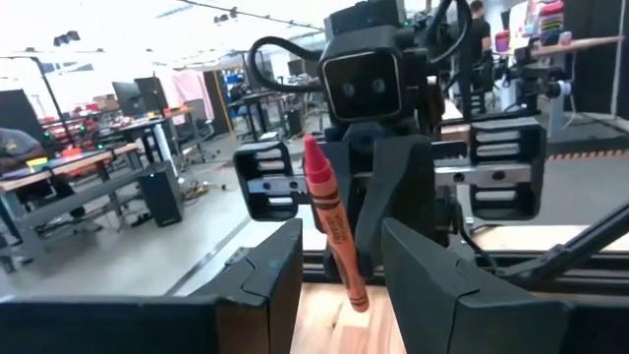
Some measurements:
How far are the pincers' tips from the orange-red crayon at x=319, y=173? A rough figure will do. 1 in
